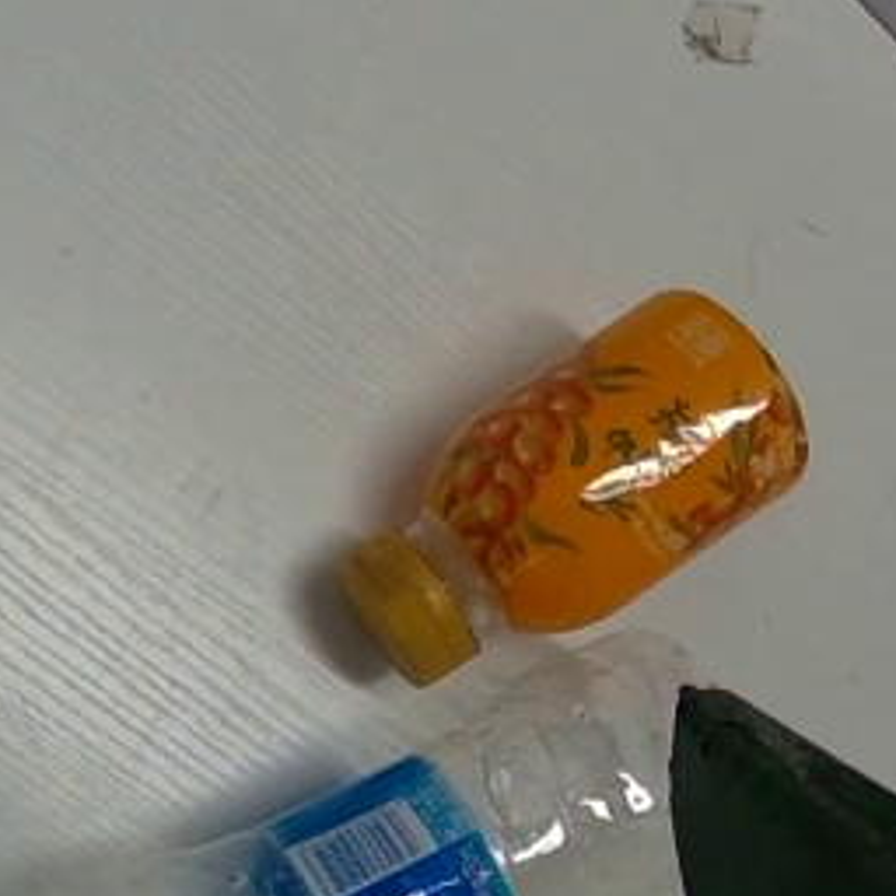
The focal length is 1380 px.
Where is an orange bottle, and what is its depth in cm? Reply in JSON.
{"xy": [659, 435], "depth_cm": 33.2}
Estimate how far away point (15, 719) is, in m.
0.333
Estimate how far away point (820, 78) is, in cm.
44.9
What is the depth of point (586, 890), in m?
0.325
